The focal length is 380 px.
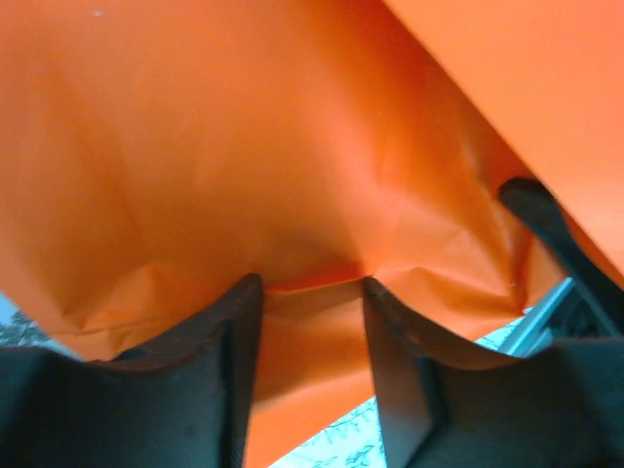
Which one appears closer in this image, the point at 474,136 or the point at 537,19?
the point at 537,19

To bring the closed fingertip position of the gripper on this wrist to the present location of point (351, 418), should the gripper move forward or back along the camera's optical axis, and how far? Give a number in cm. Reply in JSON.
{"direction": "forward", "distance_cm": 4.8}

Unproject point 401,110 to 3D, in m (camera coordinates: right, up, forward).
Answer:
(0.033, 0.044, 0.134)

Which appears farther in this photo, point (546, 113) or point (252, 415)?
point (252, 415)

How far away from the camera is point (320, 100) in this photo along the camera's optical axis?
12.3cm

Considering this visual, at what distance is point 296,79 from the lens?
0.118 metres

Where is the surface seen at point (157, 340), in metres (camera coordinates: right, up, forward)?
(-0.033, -0.023, 0.084)

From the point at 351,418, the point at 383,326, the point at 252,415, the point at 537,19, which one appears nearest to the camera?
the point at 537,19

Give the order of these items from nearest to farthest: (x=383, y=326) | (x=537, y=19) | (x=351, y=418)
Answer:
(x=537, y=19)
(x=383, y=326)
(x=351, y=418)

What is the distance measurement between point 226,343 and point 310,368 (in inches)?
2.75

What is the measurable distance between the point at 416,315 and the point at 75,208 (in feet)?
0.338

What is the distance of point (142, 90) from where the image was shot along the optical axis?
108mm

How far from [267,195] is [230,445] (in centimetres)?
7.6

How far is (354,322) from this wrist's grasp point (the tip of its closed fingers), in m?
0.024

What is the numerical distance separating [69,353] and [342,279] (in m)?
0.099

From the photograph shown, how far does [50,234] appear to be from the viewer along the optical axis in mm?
112

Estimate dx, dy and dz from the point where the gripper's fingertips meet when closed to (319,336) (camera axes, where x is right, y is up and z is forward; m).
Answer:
(0.003, -0.022, 0.003)

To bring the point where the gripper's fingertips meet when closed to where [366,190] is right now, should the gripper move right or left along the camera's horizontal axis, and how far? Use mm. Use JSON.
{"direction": "right", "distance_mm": 20}

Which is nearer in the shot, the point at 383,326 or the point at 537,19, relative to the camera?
the point at 537,19

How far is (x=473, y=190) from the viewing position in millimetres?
148

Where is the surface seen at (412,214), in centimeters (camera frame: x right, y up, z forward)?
(4.1, 0.8, 14.9)

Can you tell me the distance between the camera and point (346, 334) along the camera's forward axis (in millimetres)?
154

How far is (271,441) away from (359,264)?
8.3 centimetres

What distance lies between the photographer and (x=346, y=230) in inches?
5.66

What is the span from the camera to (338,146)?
130 mm

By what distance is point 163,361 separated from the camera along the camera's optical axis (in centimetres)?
6.8

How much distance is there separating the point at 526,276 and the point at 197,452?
14.3 centimetres
